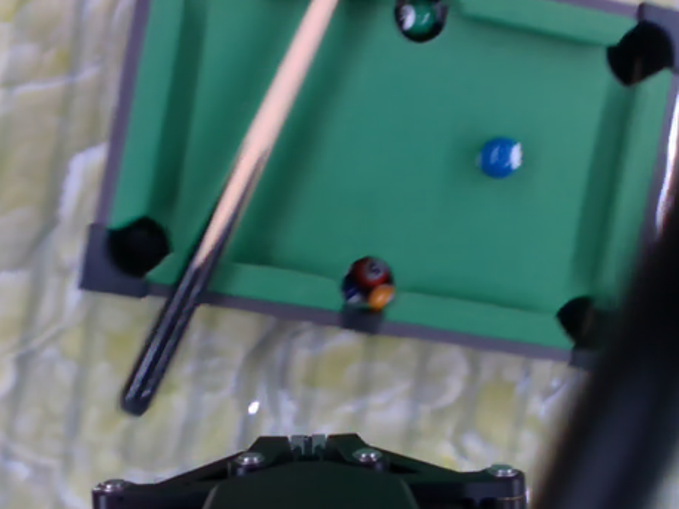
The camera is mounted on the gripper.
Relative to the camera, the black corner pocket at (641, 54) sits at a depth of 17.5 in.
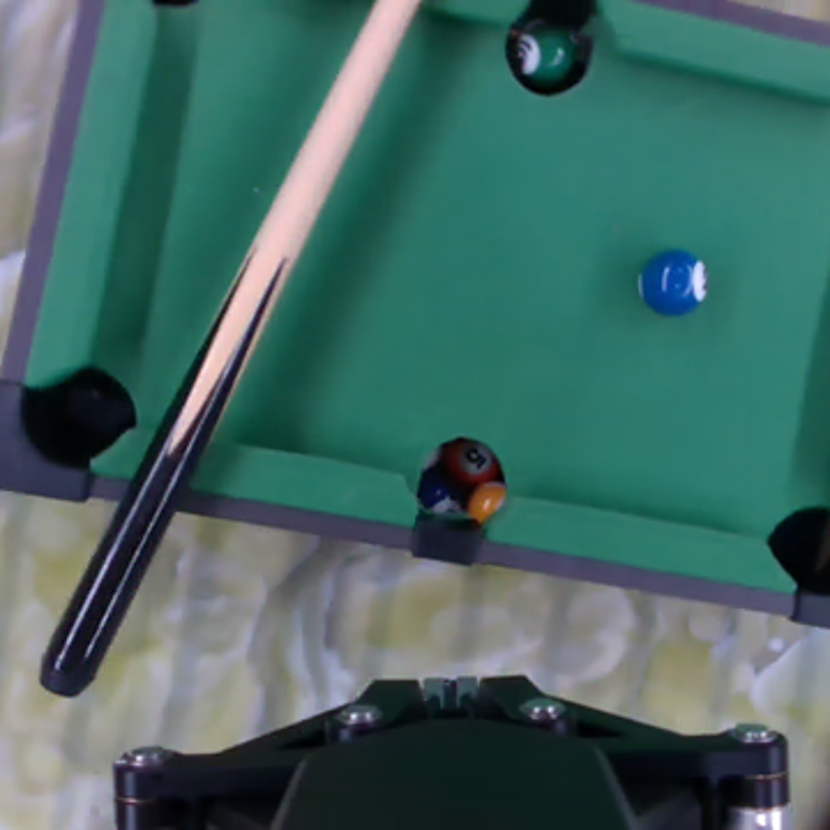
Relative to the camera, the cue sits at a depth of 14.5 in.
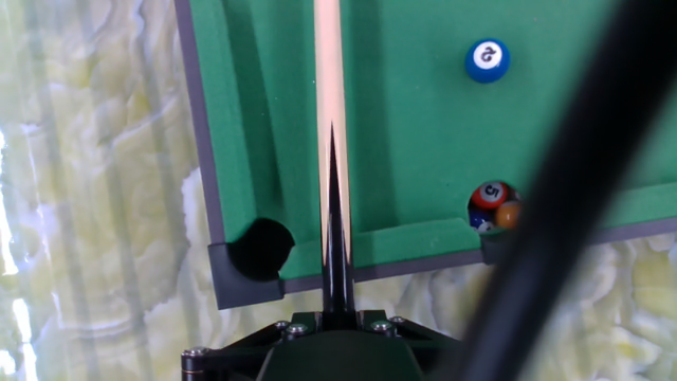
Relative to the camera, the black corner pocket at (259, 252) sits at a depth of 11.4 in.
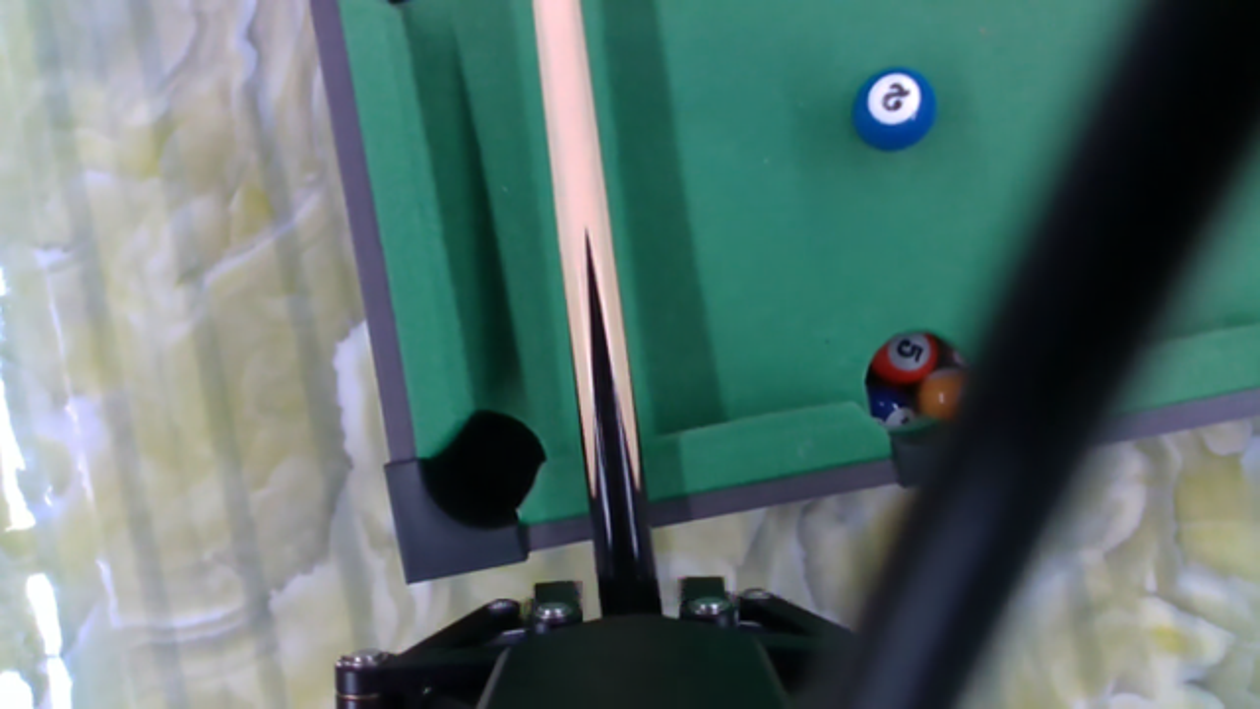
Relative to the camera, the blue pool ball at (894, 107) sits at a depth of 10.6 in.
